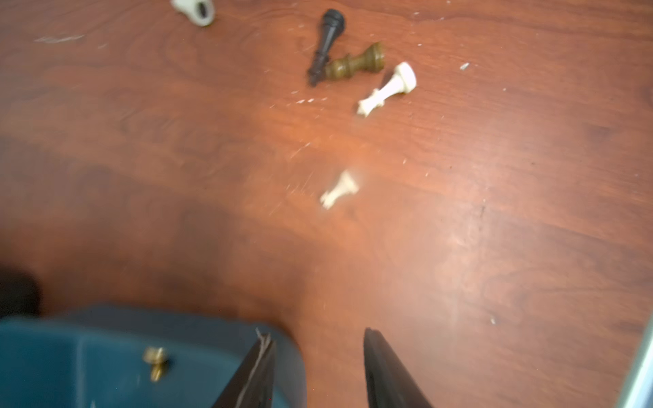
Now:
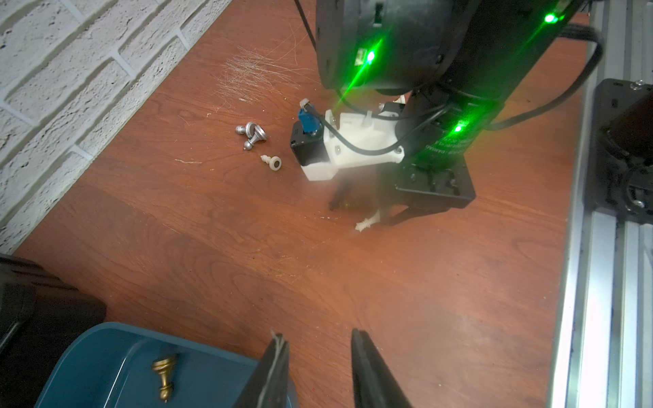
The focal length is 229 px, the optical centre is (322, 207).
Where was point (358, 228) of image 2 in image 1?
[363, 111]
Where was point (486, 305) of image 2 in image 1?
[576, 205]
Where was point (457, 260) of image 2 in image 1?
[534, 140]
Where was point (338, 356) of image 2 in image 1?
[349, 300]
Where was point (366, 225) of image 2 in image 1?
[376, 102]
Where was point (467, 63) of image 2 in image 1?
moved
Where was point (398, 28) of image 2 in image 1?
out of view
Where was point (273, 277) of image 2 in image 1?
[241, 210]
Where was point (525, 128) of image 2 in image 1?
out of view
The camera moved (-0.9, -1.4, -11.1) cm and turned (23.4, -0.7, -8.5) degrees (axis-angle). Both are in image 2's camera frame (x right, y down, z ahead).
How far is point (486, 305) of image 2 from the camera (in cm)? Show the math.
Match in image 1: (576, 205)
Lens distortion: small
With the camera's turn undone = (576, 205) rotated by (-23.4, 0.7, 8.5) degrees = (605, 350)
Parallax in x = 605 − 486 = 119 px
Pixels from centre = 605 − 322 = 283 px
Depth = (focal length × move right − pixels from centre × move ahead) / parallax = (229 × (-0.9) − 283 × (-11.1)) / 119 = (-206.1 − (-3141.3)) / 119 = 2935.2 / 119 = 24.7 cm
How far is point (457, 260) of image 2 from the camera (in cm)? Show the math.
Match in image 1: (534, 140)
Lens distortion: small
With the camera's turn undone = (534, 140) rotated by (-23.4, 0.7, 8.5) degrees = (538, 267)
Parallax in x = 538 − 457 = 81 px
Pixels from centre = 538 − 322 = 216 px
Depth = (focal length × move right − pixels from centre × move ahead) / parallax = (229 × (-0.9) − 216 × (-11.1)) / 81 = (-206.1 − (-2397.6)) / 81 = 2191.5 / 81 = 27.1 cm
